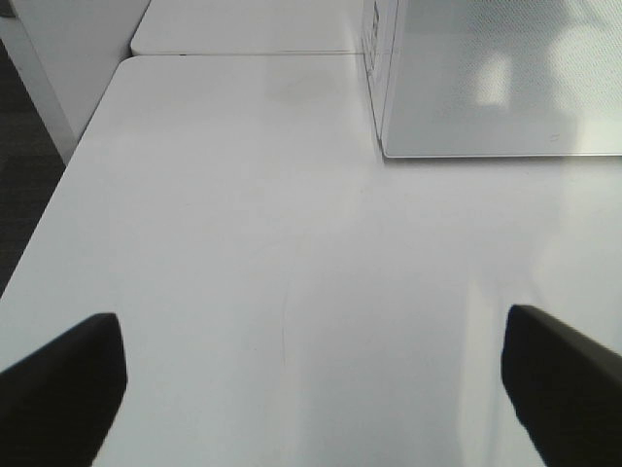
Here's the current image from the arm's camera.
Looking through the camera, pixel (82,269) is about 436 mm away.
Along the viewing axis, pixel (296,267) lies beyond pixel (227,438) by 99 mm.
Relative to the camera, pixel (21,66) is deeper than pixel (569,337) by 389 mm.
In this image, the depth of pixel (413,196) is roughly 493 mm.
